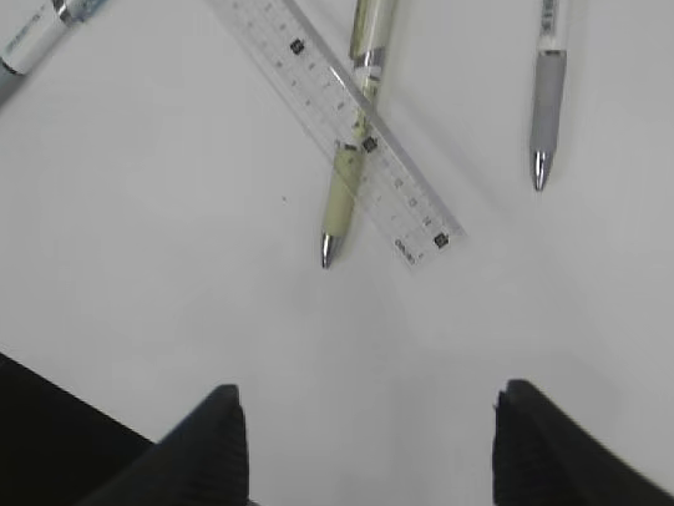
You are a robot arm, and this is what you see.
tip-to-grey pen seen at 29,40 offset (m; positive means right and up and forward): (-0.141, 0.054, 0.184)
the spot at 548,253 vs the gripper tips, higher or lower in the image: higher
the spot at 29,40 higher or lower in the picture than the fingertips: higher
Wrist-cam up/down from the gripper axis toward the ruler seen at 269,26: up
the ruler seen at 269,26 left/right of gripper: left
